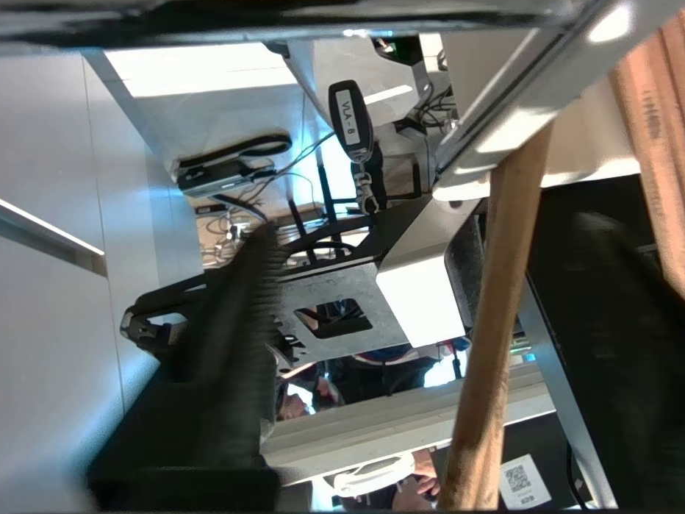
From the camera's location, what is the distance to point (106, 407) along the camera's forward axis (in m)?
0.597

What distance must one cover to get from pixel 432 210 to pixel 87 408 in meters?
0.450

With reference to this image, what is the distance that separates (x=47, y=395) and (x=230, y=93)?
30.57 inches

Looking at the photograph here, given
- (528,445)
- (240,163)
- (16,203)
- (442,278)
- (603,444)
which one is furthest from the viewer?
(240,163)

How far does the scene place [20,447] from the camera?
16.79 inches

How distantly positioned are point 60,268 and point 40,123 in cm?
18.2

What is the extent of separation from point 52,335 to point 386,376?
1.091 meters

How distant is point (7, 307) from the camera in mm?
452

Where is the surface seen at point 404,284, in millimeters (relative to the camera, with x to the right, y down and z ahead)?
(46, 21, 350)

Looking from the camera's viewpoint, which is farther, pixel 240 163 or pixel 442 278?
pixel 240 163

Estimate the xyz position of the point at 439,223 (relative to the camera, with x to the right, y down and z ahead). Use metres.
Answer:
(0.069, -0.024, 0.333)

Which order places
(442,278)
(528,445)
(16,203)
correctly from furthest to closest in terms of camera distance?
(528,445) > (16,203) > (442,278)

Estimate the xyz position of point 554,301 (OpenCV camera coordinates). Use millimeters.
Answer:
(127, 27, 276)

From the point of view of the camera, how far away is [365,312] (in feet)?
1.271

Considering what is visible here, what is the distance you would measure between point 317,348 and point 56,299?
0.966 ft

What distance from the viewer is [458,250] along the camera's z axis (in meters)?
0.333

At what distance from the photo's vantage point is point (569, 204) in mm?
321

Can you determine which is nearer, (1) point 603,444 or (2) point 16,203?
(1) point 603,444

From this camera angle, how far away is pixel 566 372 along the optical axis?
25.9 cm

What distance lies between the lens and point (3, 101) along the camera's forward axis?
0.530m

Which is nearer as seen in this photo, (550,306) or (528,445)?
(550,306)

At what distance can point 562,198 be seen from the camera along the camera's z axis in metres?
0.325

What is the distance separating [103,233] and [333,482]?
578 millimetres
